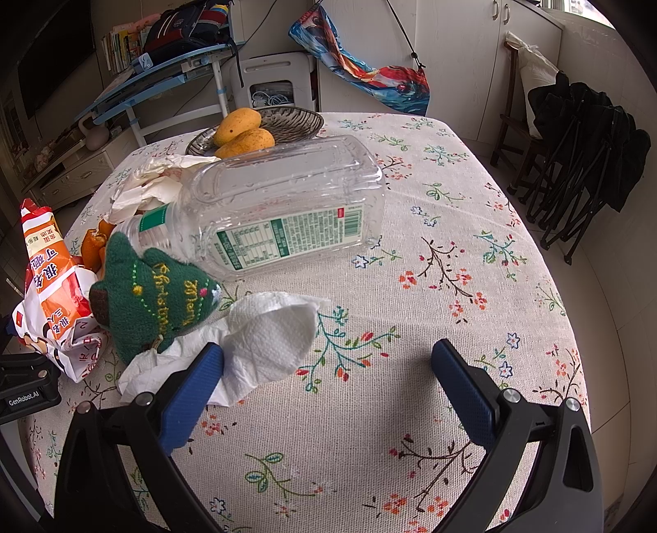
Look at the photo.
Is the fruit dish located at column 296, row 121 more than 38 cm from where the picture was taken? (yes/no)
no
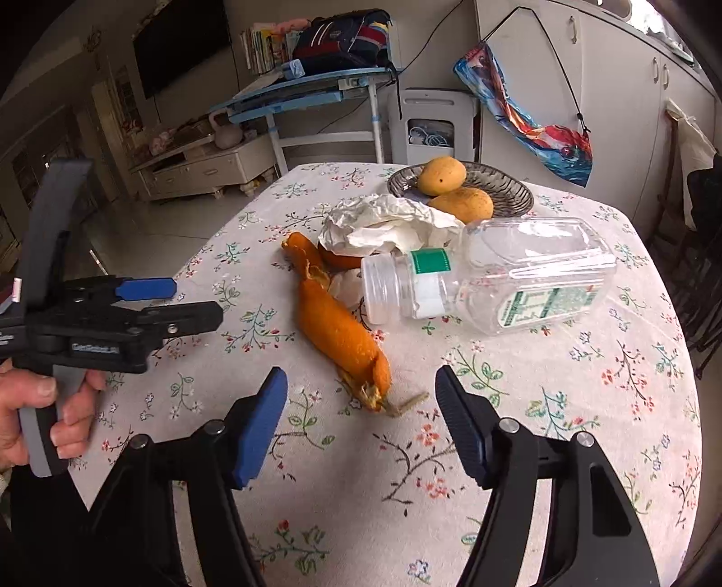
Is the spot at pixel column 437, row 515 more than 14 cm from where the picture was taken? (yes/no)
no
